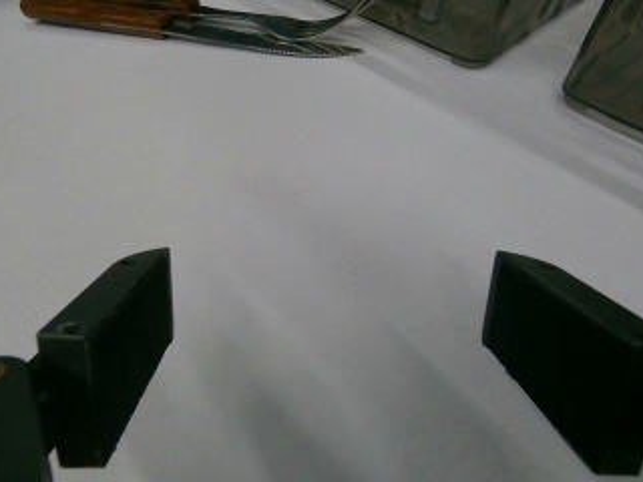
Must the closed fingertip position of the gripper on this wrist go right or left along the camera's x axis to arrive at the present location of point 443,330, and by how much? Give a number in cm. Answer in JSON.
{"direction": "right", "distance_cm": 3.4}

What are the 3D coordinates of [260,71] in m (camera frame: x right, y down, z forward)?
(-0.029, -0.081, 0.205)

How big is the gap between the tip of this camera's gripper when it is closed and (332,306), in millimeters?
22

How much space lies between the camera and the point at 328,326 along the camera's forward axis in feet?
0.415

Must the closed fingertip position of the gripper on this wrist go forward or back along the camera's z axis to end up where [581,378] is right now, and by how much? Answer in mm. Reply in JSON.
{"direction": "back", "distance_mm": 40}

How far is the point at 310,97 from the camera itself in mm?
190

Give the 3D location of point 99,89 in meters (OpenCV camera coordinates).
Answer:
(-0.109, -0.074, 0.205)

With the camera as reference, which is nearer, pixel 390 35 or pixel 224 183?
pixel 224 183

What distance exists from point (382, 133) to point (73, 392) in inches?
5.65

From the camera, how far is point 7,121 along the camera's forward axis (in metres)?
0.194

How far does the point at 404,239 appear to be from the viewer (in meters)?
0.143

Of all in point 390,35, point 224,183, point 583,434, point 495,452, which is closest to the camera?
point 583,434

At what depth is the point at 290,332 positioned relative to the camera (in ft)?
0.412

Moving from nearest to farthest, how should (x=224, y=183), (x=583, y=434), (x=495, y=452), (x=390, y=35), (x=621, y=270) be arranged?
(x=583, y=434)
(x=495, y=452)
(x=621, y=270)
(x=224, y=183)
(x=390, y=35)

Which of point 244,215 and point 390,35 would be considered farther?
point 390,35

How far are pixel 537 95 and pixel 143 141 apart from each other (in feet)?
0.536

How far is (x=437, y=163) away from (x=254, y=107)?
8.2 cm

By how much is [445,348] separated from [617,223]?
7.1cm

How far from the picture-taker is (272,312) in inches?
5.11

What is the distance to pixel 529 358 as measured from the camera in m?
0.084

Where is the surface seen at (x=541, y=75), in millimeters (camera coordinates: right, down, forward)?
(93, -70, 192)

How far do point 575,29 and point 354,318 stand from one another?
18.4 centimetres

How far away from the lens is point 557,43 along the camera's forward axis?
207 millimetres

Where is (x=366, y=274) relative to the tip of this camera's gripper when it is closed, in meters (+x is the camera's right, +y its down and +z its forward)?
(0.014, 0.004, 0.023)

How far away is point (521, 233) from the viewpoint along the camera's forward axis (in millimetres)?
142

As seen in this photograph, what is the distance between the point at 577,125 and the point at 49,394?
0.187m

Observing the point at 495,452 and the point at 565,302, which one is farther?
the point at 495,452
